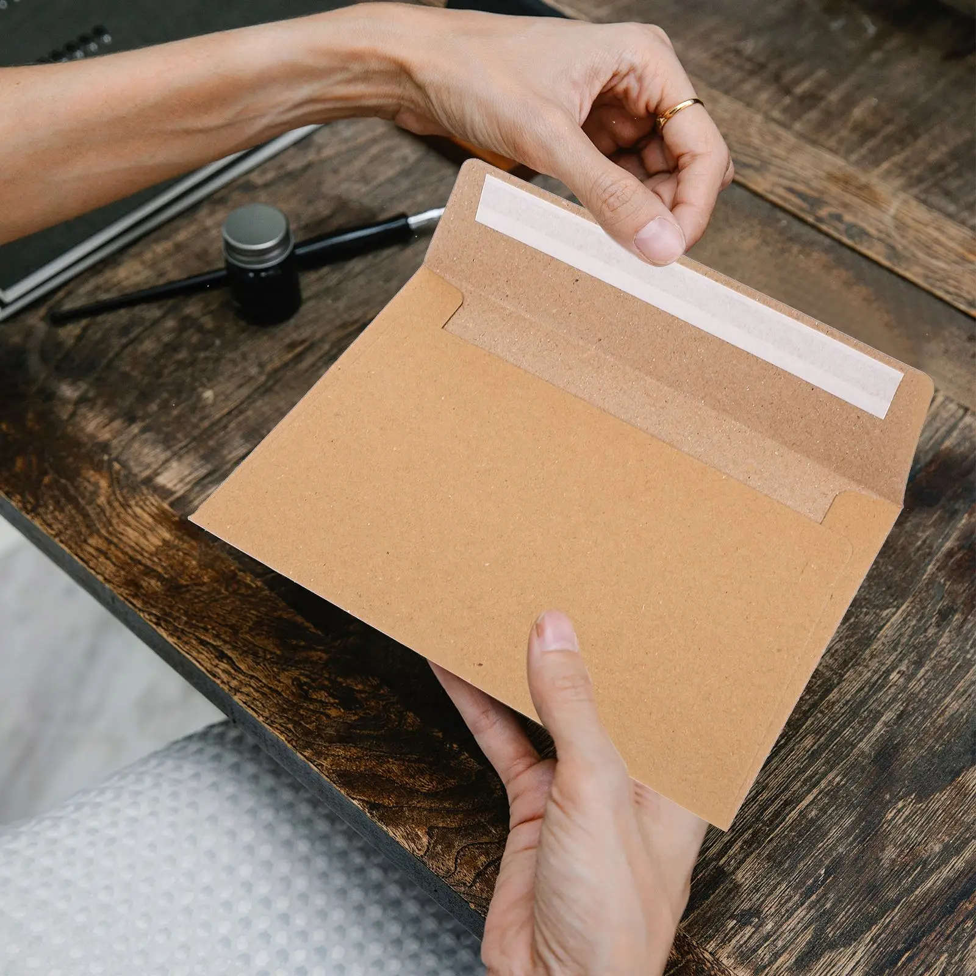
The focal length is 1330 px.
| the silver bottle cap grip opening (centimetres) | 2.7 |
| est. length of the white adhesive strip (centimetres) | 16.6 |
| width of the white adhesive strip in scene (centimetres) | 1.8 |
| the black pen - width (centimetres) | 1.1 |
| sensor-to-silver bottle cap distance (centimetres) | 53.6 |
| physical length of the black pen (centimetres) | 17.7 |
